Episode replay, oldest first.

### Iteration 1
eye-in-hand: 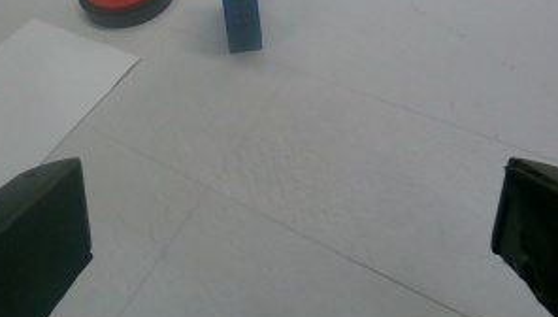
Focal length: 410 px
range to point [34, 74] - 257mm
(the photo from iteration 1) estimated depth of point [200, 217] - 197mm

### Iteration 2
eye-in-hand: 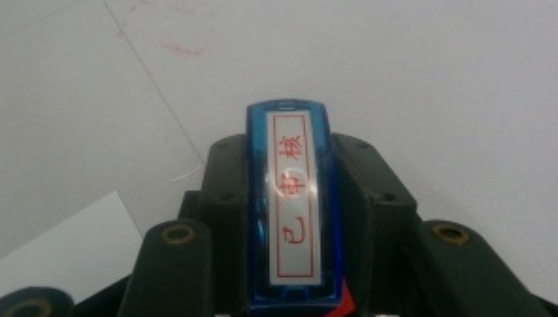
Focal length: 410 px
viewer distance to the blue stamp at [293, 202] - 90mm
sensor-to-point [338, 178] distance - 93mm
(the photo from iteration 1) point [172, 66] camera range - 254mm
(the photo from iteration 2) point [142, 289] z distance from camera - 58mm
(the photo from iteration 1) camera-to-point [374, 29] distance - 264mm
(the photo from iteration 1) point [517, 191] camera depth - 88mm
